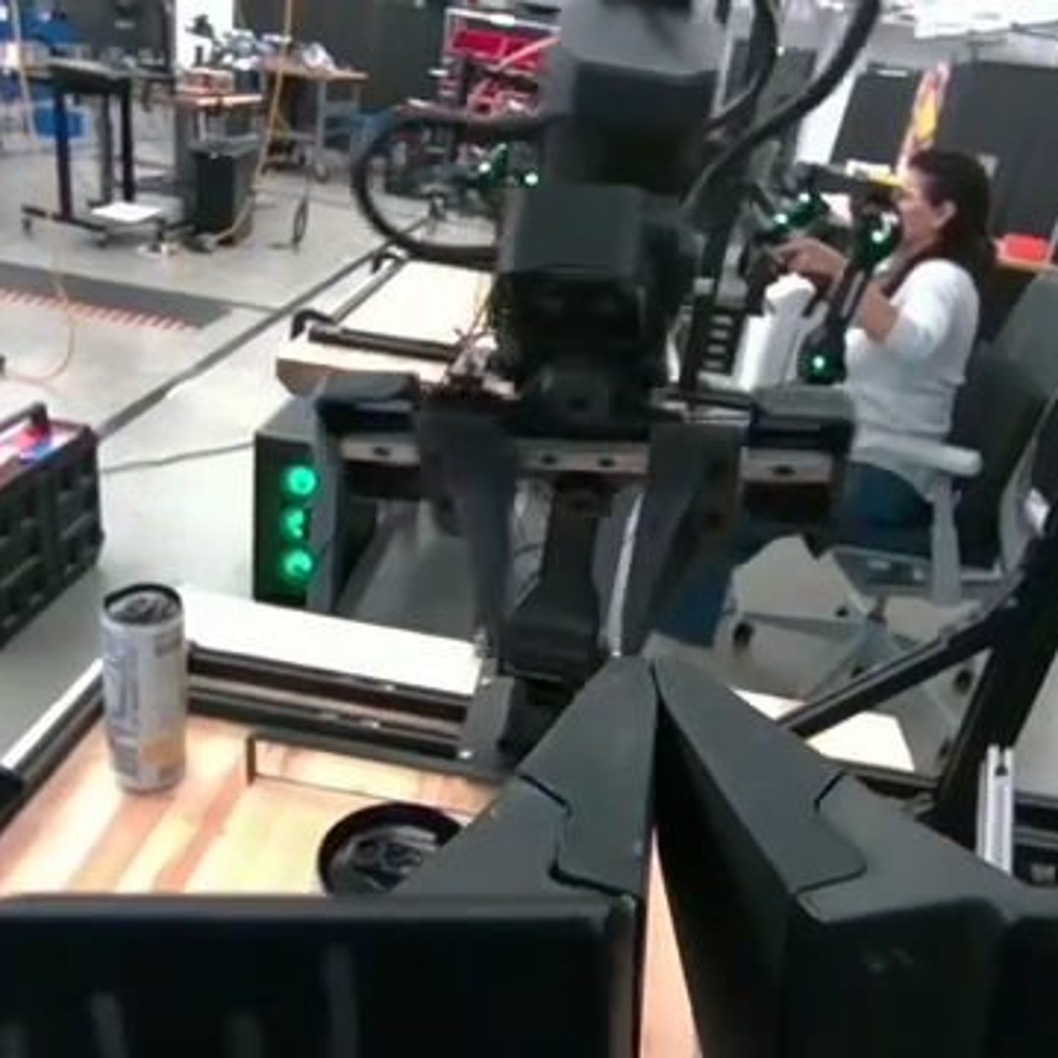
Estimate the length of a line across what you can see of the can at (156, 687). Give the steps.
Physical span ≈ 5.6 cm
Endpoints: (104, 687), (186, 687)
Span in the image = 186 - 104 = 82 px
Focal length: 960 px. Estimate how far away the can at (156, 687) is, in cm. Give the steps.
Depth = focal length * physical span / span in the image = 960 * 5.6 / 82 = 65.6 cm
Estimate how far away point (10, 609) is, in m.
2.17
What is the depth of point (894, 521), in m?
2.07
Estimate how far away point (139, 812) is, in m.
0.71
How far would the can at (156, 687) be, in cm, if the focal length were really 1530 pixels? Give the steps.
Depth = focal length * physical span / span in the image = 1530 * 5.6 / 82 = 104.5 cm
